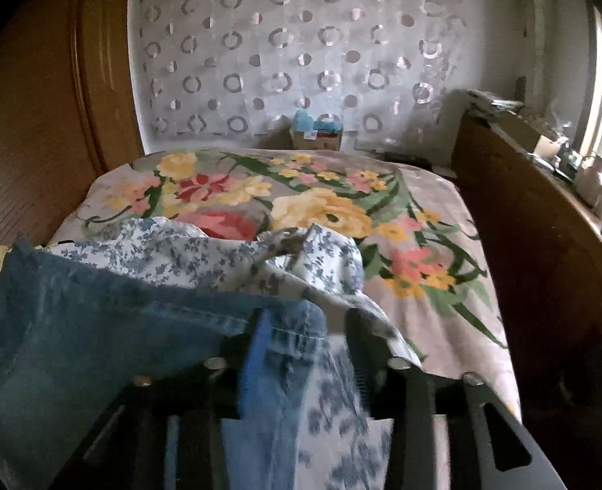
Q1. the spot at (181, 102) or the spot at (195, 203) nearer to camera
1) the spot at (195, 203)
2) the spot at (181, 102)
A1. 1

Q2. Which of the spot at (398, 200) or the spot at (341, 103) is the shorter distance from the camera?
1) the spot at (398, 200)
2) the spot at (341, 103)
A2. 1

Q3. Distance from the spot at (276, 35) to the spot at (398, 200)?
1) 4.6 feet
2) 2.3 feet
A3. 1

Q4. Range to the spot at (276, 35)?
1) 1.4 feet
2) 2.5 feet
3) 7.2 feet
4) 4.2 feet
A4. 4

